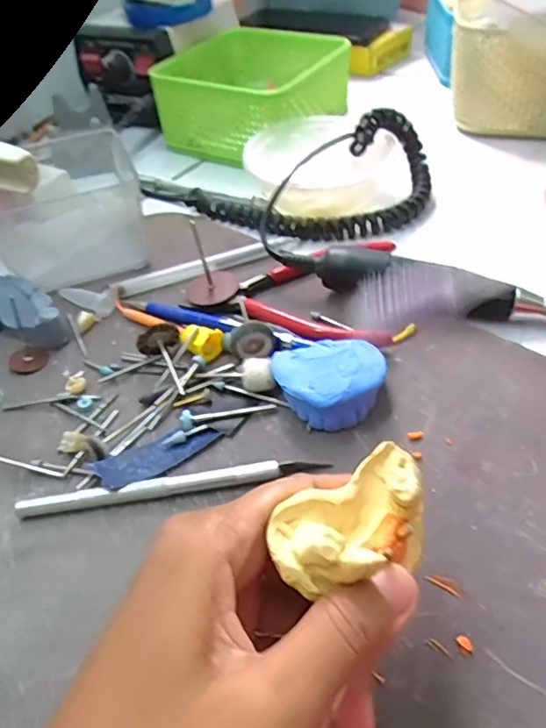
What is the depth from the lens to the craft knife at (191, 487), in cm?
25.2
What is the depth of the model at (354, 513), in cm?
17.4
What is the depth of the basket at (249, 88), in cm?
48.3
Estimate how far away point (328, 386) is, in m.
0.265
